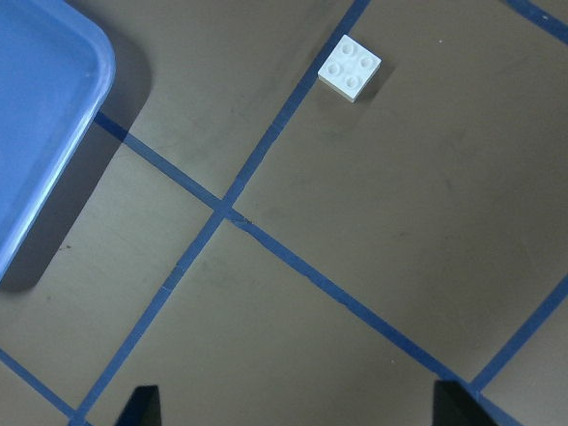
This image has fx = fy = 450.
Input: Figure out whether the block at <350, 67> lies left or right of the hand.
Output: Right
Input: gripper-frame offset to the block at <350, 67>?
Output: 50 mm to the right, then 155 mm up, then 172 mm forward
